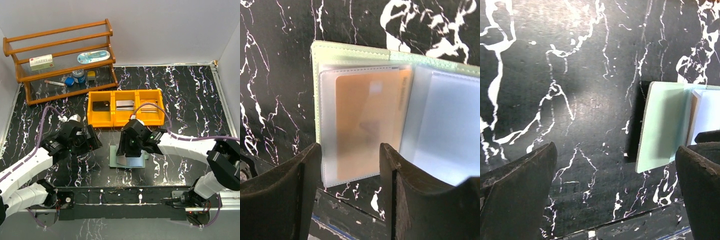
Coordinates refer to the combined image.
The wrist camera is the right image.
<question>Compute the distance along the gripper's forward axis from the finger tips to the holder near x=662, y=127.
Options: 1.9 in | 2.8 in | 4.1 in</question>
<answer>2.8 in</answer>
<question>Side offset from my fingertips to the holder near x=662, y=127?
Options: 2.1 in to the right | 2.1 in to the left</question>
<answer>2.1 in to the right</answer>
